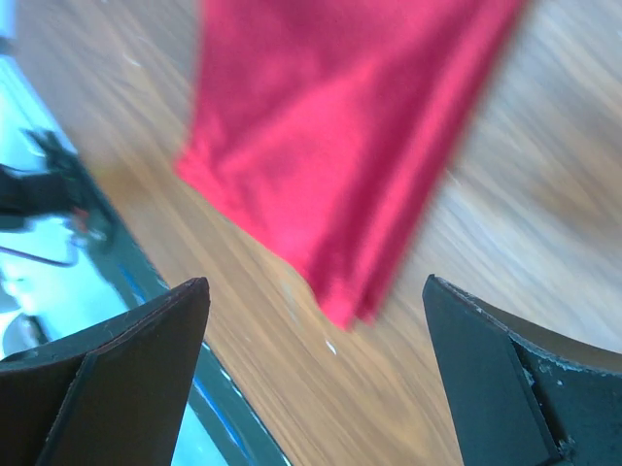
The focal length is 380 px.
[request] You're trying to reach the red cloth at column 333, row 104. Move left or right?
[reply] right
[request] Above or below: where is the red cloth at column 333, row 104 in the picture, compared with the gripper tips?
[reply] above
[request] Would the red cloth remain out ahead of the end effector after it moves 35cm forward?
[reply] no
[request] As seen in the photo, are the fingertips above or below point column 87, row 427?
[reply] above
